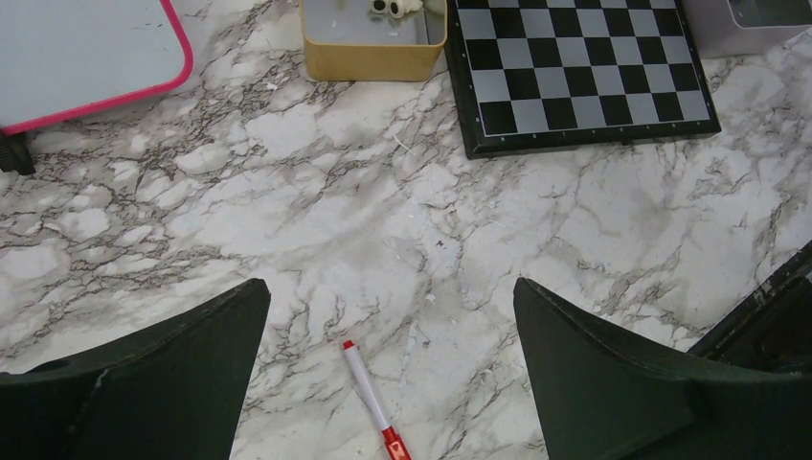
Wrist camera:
To be level with the red-capped marker pen, the gripper must still advance 2.5 cm.
Horizontally, the red-capped marker pen is offset from the gripper to the left.
